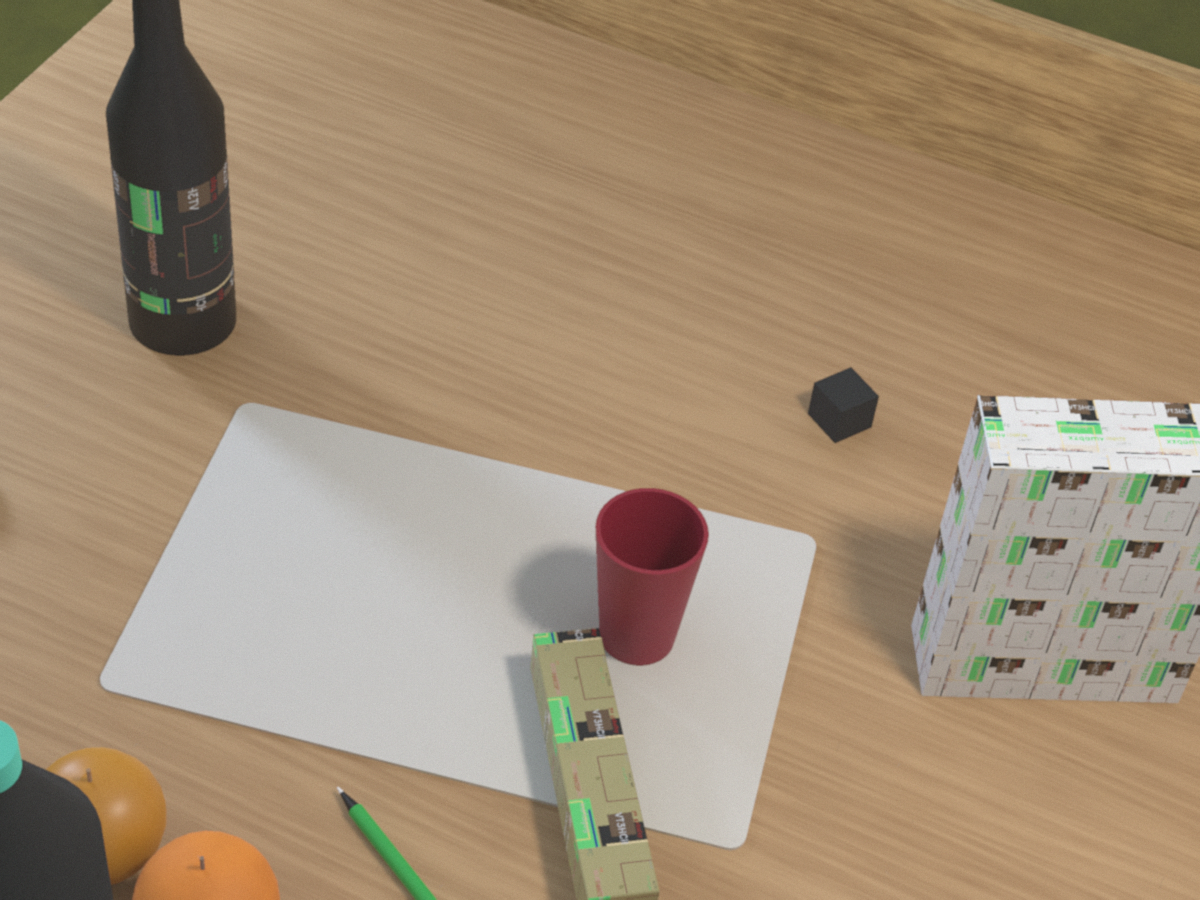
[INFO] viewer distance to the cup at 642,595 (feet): 4.3
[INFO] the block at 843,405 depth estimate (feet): 5.0
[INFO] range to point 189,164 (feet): 4.7
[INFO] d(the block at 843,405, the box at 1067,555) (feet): 0.9
